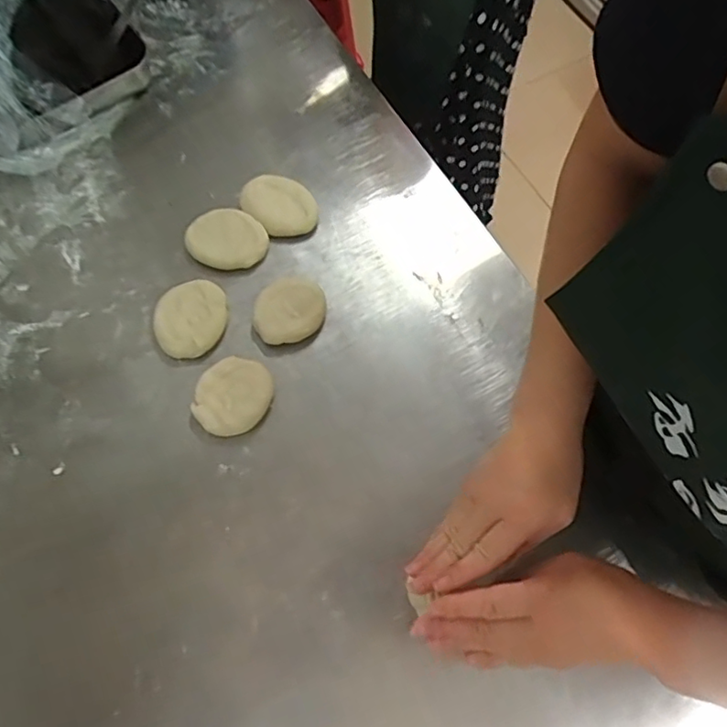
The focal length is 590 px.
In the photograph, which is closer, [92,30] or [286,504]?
[286,504]

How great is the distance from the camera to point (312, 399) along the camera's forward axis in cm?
53.9

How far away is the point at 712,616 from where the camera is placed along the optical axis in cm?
35.6

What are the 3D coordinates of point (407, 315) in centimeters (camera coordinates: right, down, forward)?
(4.3, -4.7, 57.5)

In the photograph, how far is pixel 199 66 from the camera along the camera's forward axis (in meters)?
0.712

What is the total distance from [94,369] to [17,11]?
38.4 centimetres

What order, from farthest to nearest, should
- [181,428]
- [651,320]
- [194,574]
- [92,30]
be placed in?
1. [92,30]
2. [181,428]
3. [194,574]
4. [651,320]

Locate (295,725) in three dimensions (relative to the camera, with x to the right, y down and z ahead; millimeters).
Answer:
(-52, 278, 451)

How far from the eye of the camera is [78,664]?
0.458m

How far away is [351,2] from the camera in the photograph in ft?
4.599

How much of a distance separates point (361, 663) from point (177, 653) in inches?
5.78

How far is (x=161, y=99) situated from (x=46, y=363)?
0.347 meters

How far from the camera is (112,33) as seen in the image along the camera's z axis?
2.294ft

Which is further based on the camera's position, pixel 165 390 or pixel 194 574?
pixel 165 390

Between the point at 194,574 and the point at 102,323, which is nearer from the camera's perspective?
the point at 194,574

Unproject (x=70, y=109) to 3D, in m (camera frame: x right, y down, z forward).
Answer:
(-0.311, -0.269, 0.621)

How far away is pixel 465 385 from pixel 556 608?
21.7cm

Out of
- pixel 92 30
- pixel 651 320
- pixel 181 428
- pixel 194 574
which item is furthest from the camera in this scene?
pixel 92 30

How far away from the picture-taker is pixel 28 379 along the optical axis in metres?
0.551

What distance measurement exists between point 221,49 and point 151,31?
9.1 centimetres

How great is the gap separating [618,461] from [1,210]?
65.6cm

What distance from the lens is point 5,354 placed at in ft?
1.842

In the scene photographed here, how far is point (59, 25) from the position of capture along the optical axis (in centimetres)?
65.1
